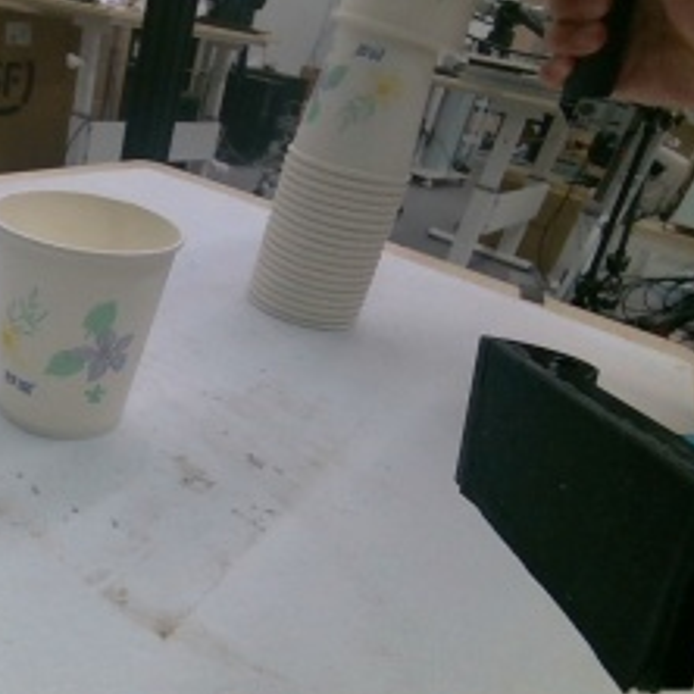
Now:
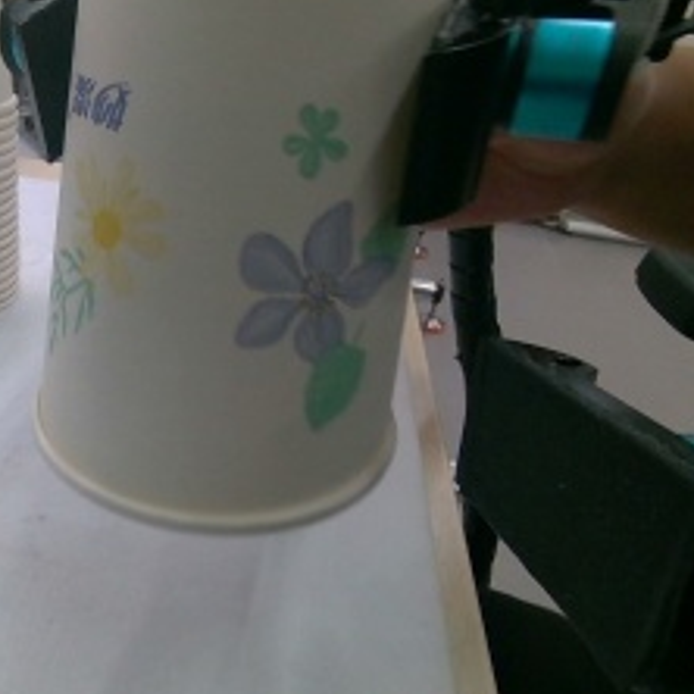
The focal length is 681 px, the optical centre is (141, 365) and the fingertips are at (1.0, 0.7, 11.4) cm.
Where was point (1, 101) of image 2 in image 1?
[401, 176]
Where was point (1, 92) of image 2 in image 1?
[404, 170]
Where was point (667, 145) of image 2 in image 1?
out of view
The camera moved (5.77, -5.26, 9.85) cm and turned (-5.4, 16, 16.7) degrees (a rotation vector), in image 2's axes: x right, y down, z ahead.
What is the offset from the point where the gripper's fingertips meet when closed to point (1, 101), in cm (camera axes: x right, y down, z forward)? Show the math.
In image 1: (401, 176)
Lens distortion: small
Without the rotation = (401, 176) rotated by (5.4, -16, -16.7) degrees = (135, 78)
Shift in x = 135 - 1 = 134 px
Pixels from centre = 135 - 141 = -6 px
Depth = (focal length * move right - pixels from centre * move ahead) / shift = (681 * 5.77 - (-6) * 9.85) / 134 = (3929.37 - (-59.1)) / 134 = 3988.47 / 134 = 29.8 cm
Right of the camera = (x - centre x) * depth / focal length = (1 - 141) * 29.8 / 681 = -6.1 cm
Down from the camera = (y - centre y) * depth / focal length = (101 - 365) * 29.8 / 681 = -11.6 cm
Offset = (right, down, depth) - fingertips = (-6.1, -11.6, 29.8) - (1.0, 0.7, 11.4) = (-7.1, -12.3, 18.4) cm
Between the fingers? no
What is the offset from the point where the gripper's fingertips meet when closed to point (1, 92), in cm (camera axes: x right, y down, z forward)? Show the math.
In image 1: (404, 170)
Lens distortion: small
Without the rotation = (404, 170) rotated by (5.4, -16, -16.7) degrees = (136, 72)
Shift in x = 136 - 1 = 135 px
Pixels from centre = 136 - 141 = -5 px
Depth = (focal length * move right - pixels from centre * move ahead) / shift = (681 * 5.77 - (-5) * 9.85) / 135 = (3929.37 - (-49.25)) / 135 = 3978.62 / 135 = 29.5 cm
Right of the camera = (x - centre x) * depth / focal length = (1 - 141) * 29.5 / 681 = -6.1 cm
Down from the camera = (y - centre y) * depth / focal length = (92 - 365) * 29.5 / 681 = -11.8 cm
Offset = (right, down, depth) - fingertips = (-6.1, -11.8, 29.5) - (1.0, 0.7, 11.4) = (-7.1, -12.5, 18.1) cm
Between the fingers? no
